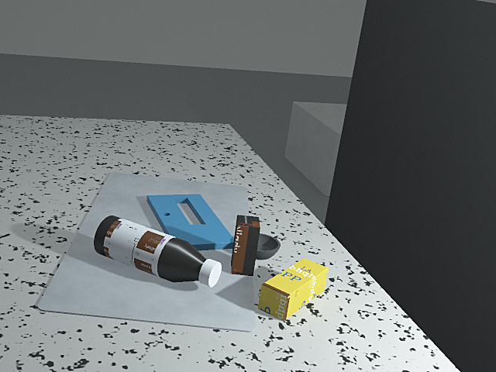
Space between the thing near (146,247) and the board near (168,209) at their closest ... 36 millimeters
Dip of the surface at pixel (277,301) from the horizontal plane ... 90 degrees
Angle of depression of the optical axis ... 21 degrees
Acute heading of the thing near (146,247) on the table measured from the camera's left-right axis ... 26 degrees
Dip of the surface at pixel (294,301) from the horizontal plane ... 90 degrees
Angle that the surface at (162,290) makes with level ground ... 0 degrees
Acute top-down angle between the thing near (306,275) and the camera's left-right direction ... 55 degrees
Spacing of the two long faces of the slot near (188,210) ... 23 millimeters
